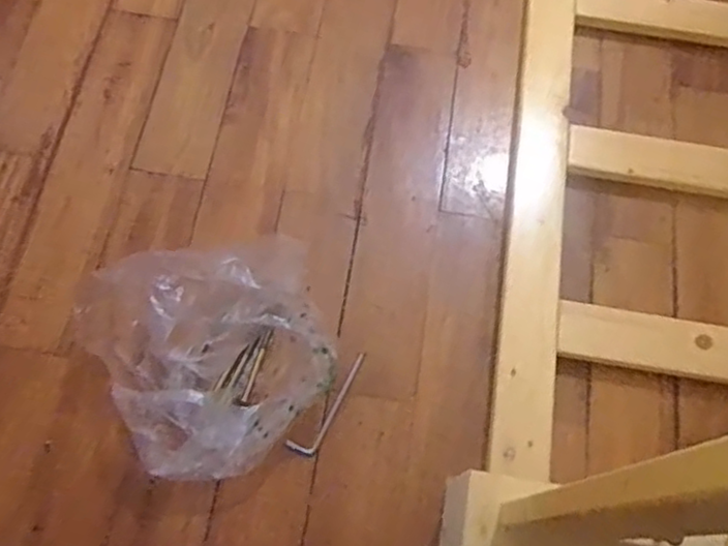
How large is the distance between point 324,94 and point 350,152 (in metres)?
0.086

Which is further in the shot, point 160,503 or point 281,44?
point 281,44

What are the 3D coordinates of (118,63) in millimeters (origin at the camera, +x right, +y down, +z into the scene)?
(-296, -253, 851)

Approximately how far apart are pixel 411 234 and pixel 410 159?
93mm

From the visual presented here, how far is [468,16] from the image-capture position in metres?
0.887

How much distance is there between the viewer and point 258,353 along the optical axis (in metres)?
0.720

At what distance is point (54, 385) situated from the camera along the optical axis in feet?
2.329

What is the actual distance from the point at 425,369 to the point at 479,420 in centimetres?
7.4

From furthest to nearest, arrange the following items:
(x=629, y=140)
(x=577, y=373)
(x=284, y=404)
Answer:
1. (x=629, y=140)
2. (x=577, y=373)
3. (x=284, y=404)

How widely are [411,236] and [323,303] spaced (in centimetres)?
12.8

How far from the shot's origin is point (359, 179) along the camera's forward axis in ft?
2.639

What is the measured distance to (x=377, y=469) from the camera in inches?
27.32

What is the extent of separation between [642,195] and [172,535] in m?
0.616

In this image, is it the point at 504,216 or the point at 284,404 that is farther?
the point at 504,216

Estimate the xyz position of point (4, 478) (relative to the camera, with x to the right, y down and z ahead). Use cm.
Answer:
(-33.9, 19.4, 66.4)

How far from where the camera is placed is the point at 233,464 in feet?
2.151

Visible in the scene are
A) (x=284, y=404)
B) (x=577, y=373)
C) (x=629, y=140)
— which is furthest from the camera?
(x=629, y=140)

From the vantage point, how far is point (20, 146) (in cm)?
79.5

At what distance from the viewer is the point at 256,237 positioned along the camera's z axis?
2.468 feet

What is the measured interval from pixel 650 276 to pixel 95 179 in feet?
2.056

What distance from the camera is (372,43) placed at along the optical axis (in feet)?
2.853

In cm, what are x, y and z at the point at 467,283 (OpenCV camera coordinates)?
(11.3, 1.2, 76.5)
